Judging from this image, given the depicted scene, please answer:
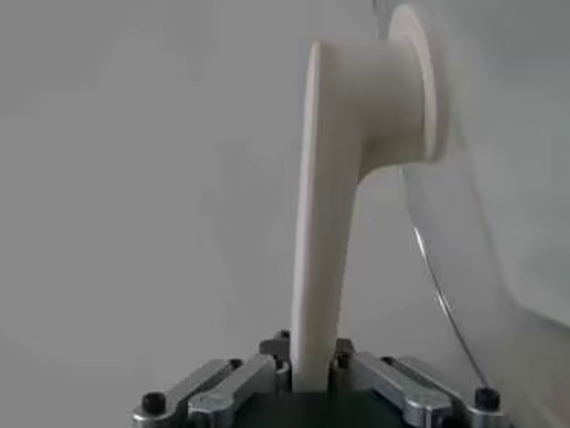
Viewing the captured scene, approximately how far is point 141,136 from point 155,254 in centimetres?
12.1

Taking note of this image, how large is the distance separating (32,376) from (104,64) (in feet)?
1.07

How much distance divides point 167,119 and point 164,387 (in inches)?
10.88

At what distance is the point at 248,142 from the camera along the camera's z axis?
519 mm

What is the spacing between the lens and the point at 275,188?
52.3 centimetres

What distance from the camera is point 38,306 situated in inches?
19.89

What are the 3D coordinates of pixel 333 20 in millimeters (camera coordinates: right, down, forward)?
(51, -200, 525)

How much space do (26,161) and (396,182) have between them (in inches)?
14.90

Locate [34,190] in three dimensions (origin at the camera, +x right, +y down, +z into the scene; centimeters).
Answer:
(-25.3, -2.4, 50.2)

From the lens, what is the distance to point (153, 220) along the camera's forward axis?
513mm

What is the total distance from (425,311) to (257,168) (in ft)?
0.77

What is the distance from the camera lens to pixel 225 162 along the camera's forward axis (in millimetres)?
518

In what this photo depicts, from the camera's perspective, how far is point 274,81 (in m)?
0.52

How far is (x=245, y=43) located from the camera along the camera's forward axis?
0.52 m

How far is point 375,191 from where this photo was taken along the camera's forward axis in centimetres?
53.1

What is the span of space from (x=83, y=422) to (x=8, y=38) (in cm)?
39.6

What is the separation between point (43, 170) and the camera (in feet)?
1.65

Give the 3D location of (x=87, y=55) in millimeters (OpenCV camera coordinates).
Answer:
(-198, -158, 503)
